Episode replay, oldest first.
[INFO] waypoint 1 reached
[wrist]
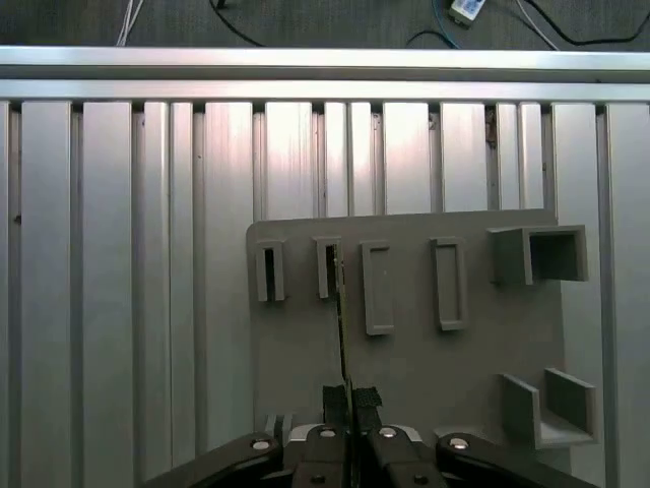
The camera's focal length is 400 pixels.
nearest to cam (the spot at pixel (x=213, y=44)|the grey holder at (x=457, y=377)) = The grey holder at (x=457, y=377).
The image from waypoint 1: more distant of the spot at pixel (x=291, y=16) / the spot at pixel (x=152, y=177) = The spot at pixel (x=291, y=16).
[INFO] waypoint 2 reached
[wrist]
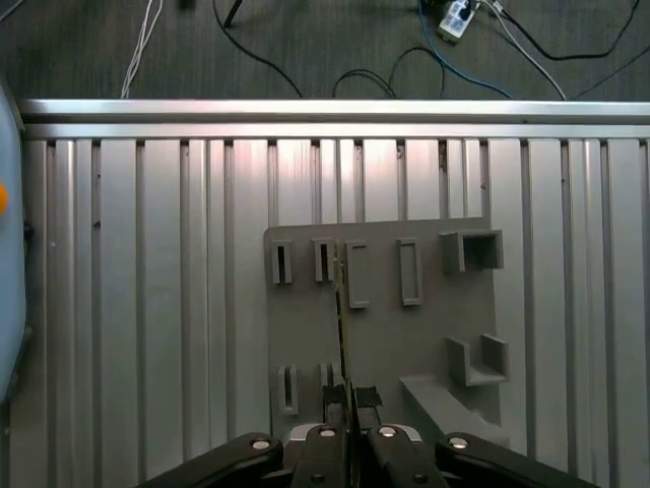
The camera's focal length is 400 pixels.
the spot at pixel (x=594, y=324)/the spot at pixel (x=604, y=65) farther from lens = The spot at pixel (x=604, y=65).
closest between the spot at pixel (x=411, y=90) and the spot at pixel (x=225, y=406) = The spot at pixel (x=225, y=406).
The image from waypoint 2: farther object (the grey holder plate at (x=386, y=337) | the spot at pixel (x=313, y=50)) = The spot at pixel (x=313, y=50).
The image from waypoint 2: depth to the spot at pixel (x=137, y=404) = 0.357 metres.
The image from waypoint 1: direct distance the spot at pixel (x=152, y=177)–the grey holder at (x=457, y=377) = 0.241 metres.
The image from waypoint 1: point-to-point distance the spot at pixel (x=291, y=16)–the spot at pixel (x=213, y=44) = 0.235 metres.
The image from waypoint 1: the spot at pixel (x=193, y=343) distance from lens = 0.264 metres.
